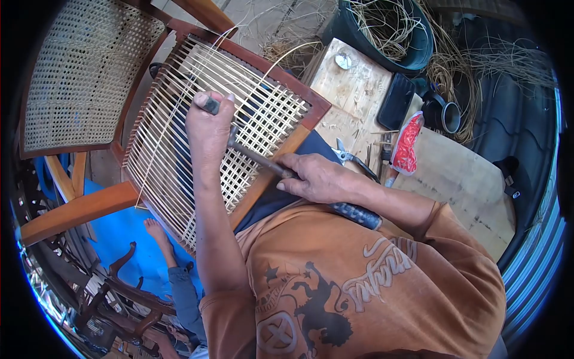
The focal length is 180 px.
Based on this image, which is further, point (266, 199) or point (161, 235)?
point (161, 235)

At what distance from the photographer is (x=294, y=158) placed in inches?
10.39

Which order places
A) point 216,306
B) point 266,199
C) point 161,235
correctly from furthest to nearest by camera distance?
point 161,235, point 266,199, point 216,306

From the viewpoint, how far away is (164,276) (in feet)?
2.958

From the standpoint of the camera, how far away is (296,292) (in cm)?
19.8

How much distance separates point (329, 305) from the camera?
0.564 ft

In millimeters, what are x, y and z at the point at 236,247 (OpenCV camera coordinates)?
(-88, 117, 270)

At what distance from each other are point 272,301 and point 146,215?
0.854m

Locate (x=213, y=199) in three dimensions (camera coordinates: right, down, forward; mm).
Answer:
(-109, 35, 242)

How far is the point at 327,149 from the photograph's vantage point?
38.7 cm

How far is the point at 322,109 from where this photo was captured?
0.309 metres

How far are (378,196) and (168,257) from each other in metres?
0.987

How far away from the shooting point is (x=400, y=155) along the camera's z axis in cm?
43.9

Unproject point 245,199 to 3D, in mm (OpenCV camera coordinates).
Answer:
(-92, 51, 358)

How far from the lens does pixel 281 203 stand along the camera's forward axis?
1.219 ft

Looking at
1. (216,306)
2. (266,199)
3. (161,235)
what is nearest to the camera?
(216,306)

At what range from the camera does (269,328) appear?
0.575 feet

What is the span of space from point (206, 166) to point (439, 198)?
1.664ft

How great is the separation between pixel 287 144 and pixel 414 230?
27.8 centimetres

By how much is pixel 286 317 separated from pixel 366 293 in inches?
4.14

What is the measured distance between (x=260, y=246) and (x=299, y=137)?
0.209 metres

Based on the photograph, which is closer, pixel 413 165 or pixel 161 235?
pixel 413 165
